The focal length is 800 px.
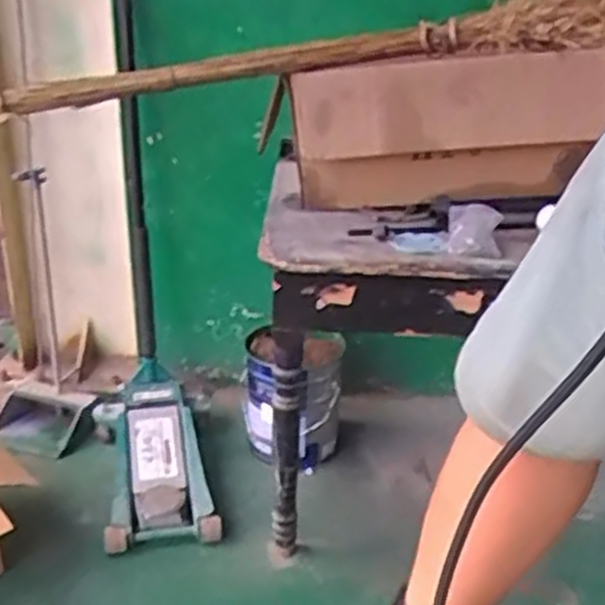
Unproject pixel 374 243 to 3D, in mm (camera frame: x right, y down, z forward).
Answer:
(139, -114, 1541)

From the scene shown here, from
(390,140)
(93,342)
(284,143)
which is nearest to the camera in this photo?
(390,140)

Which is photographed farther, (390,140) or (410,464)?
(410,464)

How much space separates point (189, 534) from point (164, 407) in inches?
16.00

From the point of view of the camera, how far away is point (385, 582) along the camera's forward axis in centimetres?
173.8

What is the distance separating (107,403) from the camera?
2.235 metres

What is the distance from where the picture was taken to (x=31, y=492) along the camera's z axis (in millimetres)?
1698

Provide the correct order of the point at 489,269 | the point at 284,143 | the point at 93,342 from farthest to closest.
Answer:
the point at 93,342 > the point at 284,143 > the point at 489,269

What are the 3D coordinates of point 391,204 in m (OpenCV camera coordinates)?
(0.190, -0.209, 1.710)

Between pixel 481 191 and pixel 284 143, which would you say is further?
pixel 284 143

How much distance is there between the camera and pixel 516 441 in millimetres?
332

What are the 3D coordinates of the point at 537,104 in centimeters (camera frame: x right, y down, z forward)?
(47.9, -40.1, 164.3)

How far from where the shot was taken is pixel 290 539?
184.4 cm

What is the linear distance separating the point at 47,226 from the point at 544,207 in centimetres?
127.9

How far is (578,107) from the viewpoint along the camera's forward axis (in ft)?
5.358

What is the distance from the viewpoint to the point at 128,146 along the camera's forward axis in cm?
210.4

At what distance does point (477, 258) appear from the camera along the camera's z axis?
59.03 inches

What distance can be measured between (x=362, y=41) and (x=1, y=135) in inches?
41.83

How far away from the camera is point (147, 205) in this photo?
7.101ft

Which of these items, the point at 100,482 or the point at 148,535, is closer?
the point at 148,535

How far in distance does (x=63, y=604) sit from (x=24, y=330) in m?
1.052

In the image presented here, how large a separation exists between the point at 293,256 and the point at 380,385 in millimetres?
929

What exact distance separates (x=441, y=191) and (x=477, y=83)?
22.8 cm
